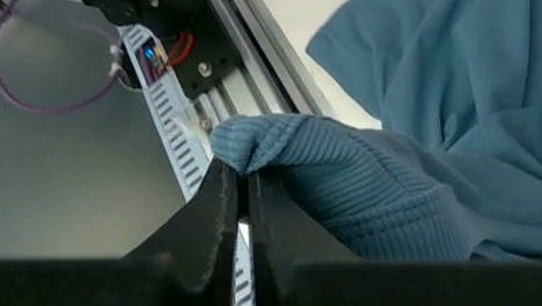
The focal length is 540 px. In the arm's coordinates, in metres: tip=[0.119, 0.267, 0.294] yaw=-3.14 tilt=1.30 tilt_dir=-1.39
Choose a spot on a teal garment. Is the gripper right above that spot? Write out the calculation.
Teal garment: pixel (522, 79)
Spot straight below the gripper: (469, 246)
Gap right in the image ≈ 0.054 m
Gap up in the image ≈ 0.107 m
Image right, in the arm's axes = (cos(yaw), sin(yaw)) = (cos(-3.14), sin(-3.14)) = (-1.000, -0.002)
Image up, in the arm's axes = (-sin(yaw), cos(yaw)) = (0.002, -1.000)
Move = gap right × image right + gap up × image up = 0.054 × (-1.000, -0.002) + 0.107 × (0.002, -1.000) = (-0.054, -0.107) m
Target = tip + move = (0.119, 0.267) + (-0.054, -0.107) = (0.065, 0.160) m
Distance to move = √((-0.054)² + (-0.107)²) = 0.120 m
Lined up (within 0.02 m)? 0.120 ≥ 0.02, so no
